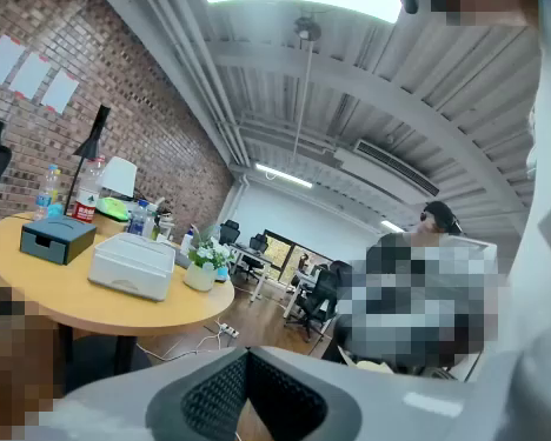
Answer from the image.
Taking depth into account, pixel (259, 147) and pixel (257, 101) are 105 cm apart.
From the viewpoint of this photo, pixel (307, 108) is 230 cm away.
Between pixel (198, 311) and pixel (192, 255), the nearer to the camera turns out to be pixel (198, 311).
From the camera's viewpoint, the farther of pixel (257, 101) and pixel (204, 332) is pixel (257, 101).
